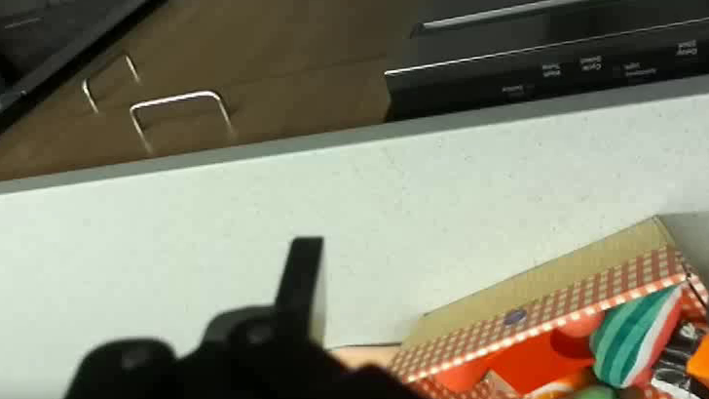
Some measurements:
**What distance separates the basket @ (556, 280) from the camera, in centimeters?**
54.1cm

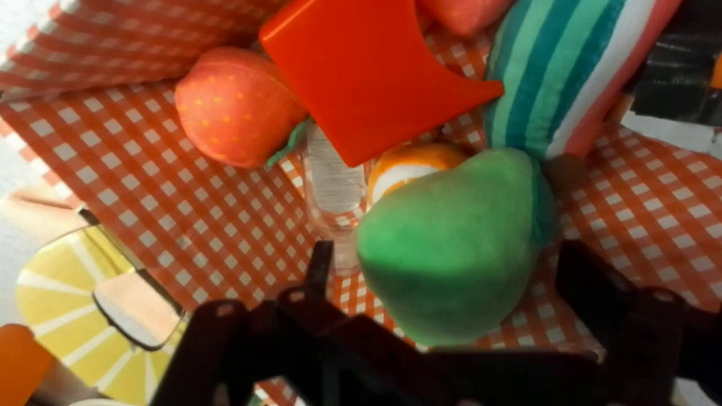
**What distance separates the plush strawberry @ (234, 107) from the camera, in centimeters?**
16.2cm

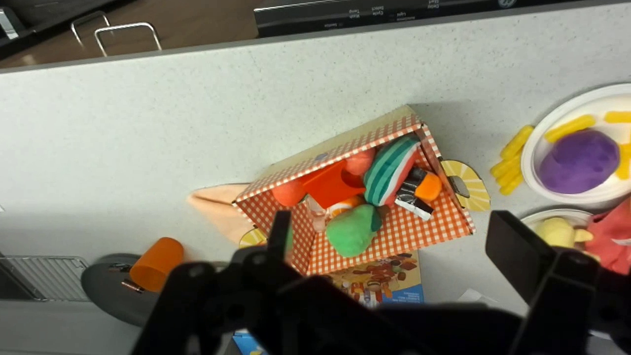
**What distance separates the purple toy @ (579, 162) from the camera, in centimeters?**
41.7cm

